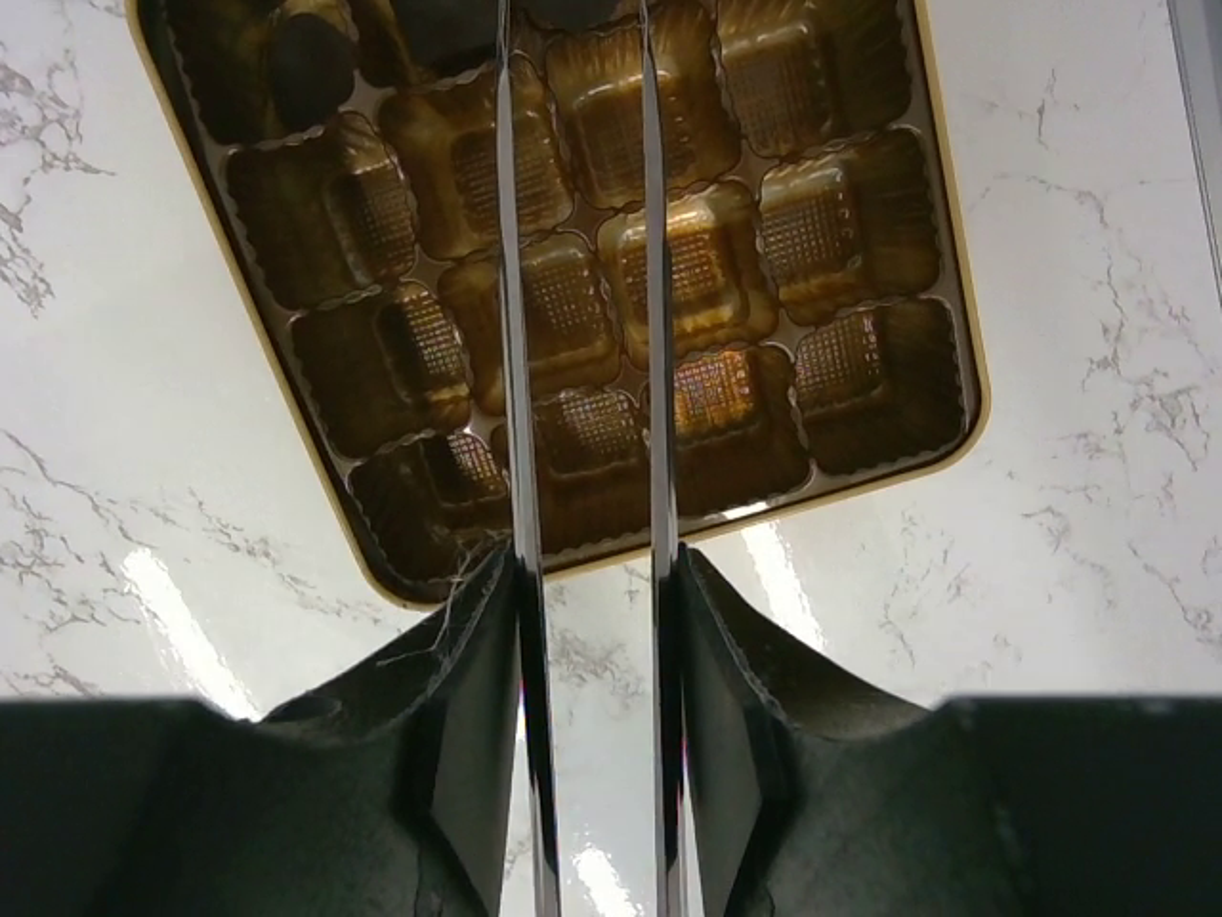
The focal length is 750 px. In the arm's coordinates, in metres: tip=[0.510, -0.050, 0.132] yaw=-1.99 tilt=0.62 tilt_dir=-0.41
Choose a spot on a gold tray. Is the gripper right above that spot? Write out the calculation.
Gold tray: at (333, 119)
Spot straight below the gripper: (602, 446)
Gap right in the picture ≈ -0.066 m
Gap up in the picture ≈ 0.095 m
Picture right, in the arm's axes = (cos(yaw), sin(yaw)) = (cos(-1.99), sin(-1.99)) = (-0.407, -0.913)
Picture up, in the arm's axes = (-sin(yaw), cos(yaw)) = (0.913, -0.407)
Move = gap right × picture right + gap up × picture up = -0.066 × (-0.407, -0.913) + 0.095 × (0.913, -0.407) = (0.114, 0.022) m
New position = tip + move = (0.510, -0.050) + (0.114, 0.022) = (0.624, -0.028) m
Distance to move = √(0.114² + 0.022²) = 0.116 m
Lined up (within 0.02 m)? 0.116 ≥ 0.02, so no
